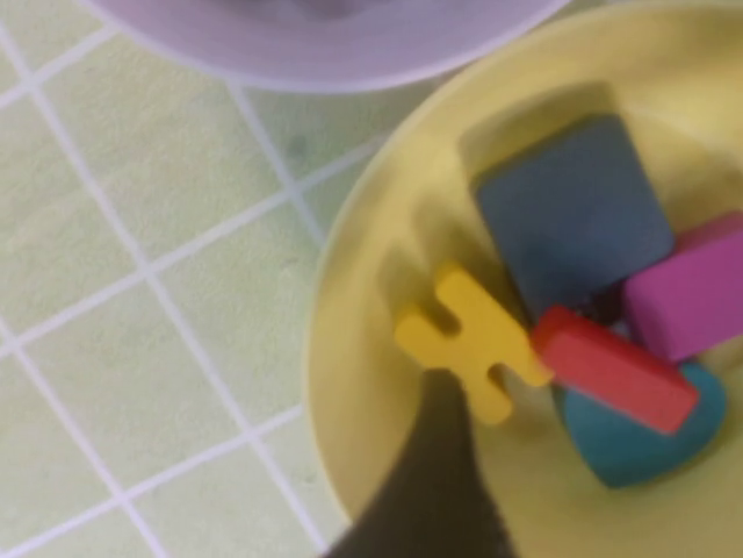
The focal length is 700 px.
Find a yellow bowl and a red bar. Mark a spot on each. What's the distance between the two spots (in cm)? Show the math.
Yellow bowl: at (350, 350), depth ≈ 14.7 cm
Red bar: at (614, 366), depth ≈ 14.3 cm
Difference across the image ≈ 5.4 cm
Depth difference = 14.7 - 14.3 = 0.4 cm
Straight-line distance = √(difference across the image² + depth difference²) = √(5.4² + 0.4²) = 5.4 cm
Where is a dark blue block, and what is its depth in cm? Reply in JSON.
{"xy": [575, 209], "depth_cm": 14.7}
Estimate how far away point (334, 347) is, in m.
0.140
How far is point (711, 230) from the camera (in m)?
0.153
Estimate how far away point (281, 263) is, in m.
0.170
